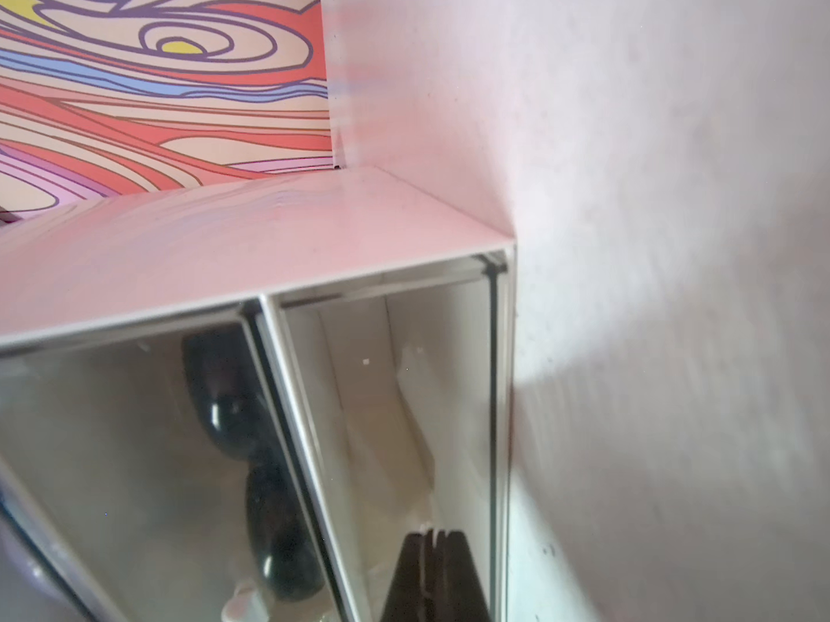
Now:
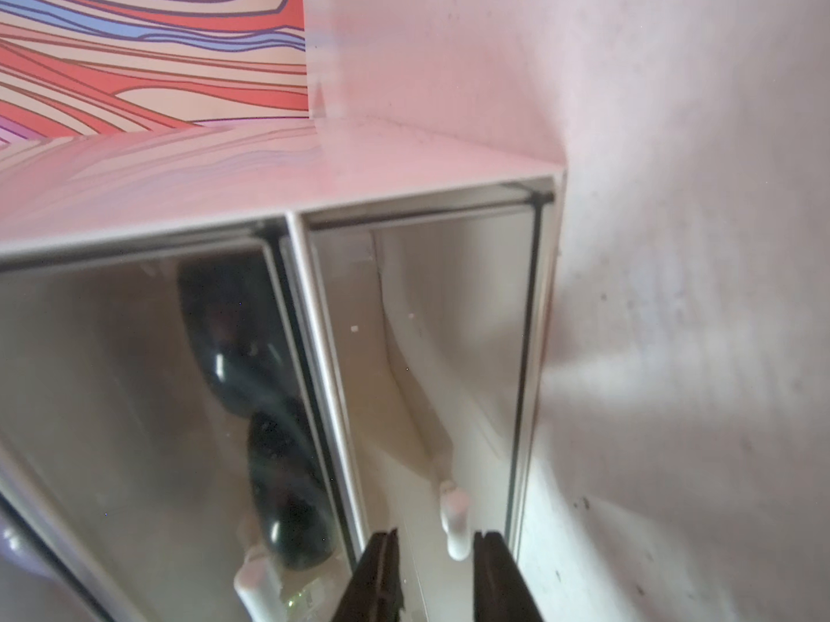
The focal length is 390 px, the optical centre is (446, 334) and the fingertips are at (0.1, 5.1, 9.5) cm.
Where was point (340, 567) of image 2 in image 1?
[329, 599]
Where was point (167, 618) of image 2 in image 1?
out of view
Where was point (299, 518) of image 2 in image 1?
[288, 553]
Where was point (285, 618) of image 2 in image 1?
out of view
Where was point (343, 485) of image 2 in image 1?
[323, 524]
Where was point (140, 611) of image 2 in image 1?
out of view
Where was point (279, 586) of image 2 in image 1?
[267, 618]
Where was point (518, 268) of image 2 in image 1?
[482, 327]
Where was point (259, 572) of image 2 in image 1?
[245, 605]
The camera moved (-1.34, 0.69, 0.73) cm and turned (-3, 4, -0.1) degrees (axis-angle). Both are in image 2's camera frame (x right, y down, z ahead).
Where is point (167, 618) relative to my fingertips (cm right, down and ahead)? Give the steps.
In image 1: out of view, so can't triangulate
Depth by eye: about 8.6 cm
Right of the camera: about -6.1 cm
Down from the camera: about 5.8 cm
From the fingertips = (right, down, depth) - fingertips = (-6.1, 5.8, 8.6) - (0.1, 5.1, 9.5) = (-6.2, 0.7, -0.9) cm
Between the fingers? no
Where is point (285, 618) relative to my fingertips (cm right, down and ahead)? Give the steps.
In image 1: out of view, so can't triangulate
Depth by eye: about 8.8 cm
Right of the camera: about -3.7 cm
Down from the camera: about 6.0 cm
From the fingertips = (right, down, depth) - fingertips = (-3.7, 6.0, 8.8) - (0.1, 5.1, 9.5) = (-3.8, 0.9, -0.7) cm
Between the fingers? maybe
